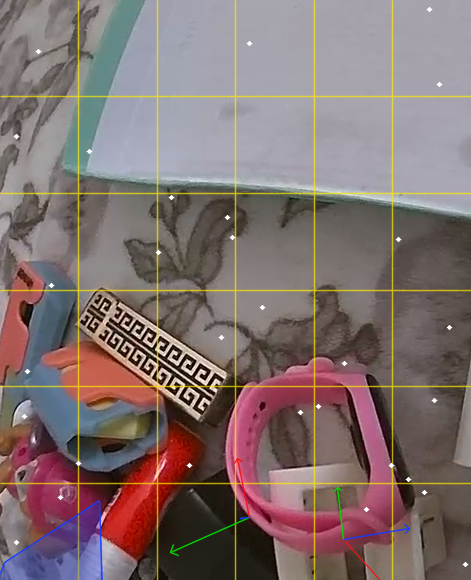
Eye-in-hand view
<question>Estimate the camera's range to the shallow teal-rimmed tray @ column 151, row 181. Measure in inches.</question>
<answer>6.5 inches</answer>
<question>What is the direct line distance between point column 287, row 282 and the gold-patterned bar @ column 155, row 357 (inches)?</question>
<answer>2.2 inches</answer>
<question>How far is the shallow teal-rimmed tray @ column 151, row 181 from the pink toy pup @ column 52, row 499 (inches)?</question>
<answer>4.5 inches</answer>
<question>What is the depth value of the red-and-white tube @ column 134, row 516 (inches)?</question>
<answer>6.1 inches</answer>
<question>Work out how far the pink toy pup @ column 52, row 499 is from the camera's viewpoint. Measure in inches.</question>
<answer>6.2 inches</answer>
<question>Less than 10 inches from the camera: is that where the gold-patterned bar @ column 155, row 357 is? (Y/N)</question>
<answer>Y</answer>
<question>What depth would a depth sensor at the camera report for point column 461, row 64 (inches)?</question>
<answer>5.4 inches</answer>
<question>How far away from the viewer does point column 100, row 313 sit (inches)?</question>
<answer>7.9 inches</answer>
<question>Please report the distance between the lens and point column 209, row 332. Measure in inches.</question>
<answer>7.3 inches</answer>
